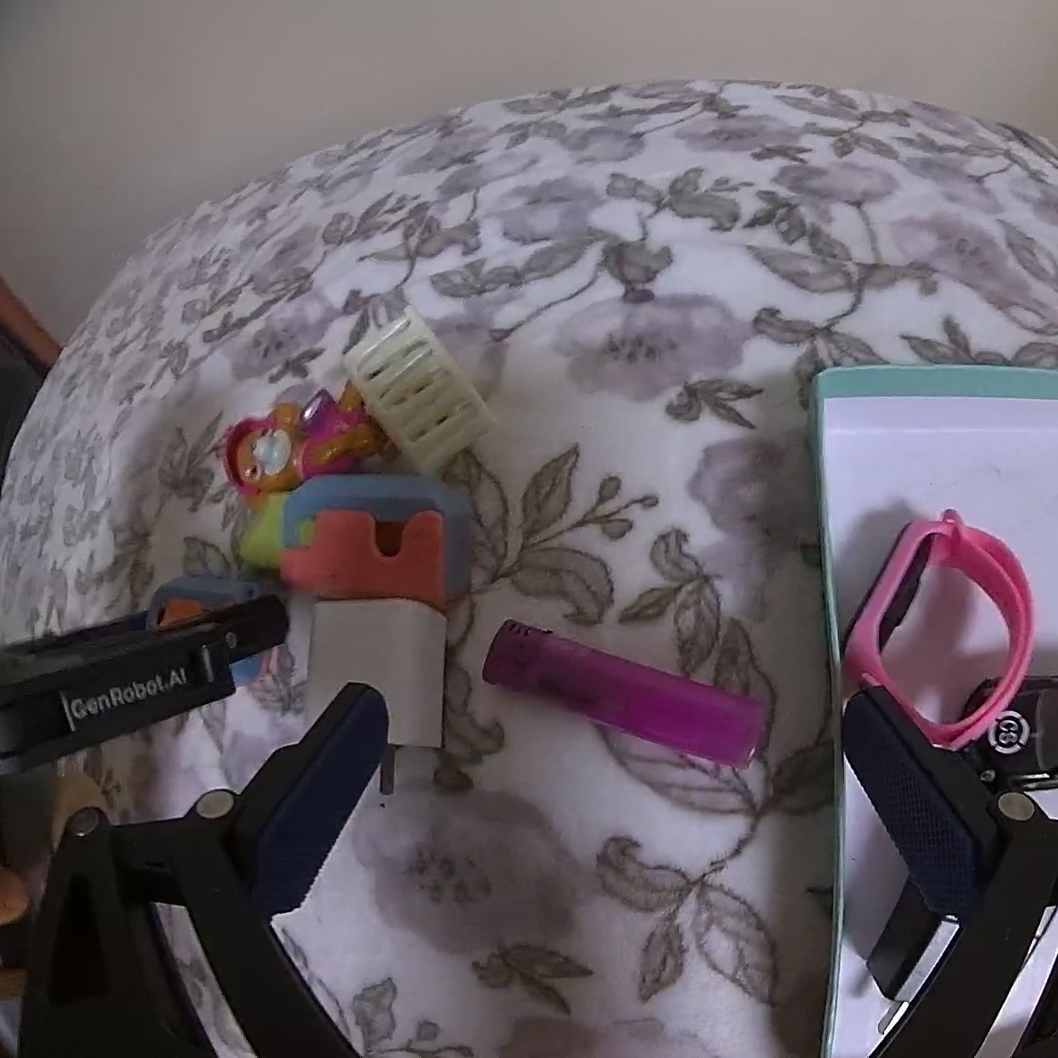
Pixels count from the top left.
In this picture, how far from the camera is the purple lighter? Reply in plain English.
The purple lighter appears at a camera distance of 138mm.
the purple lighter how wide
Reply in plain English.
The width across the purple lighter works out to 19mm.
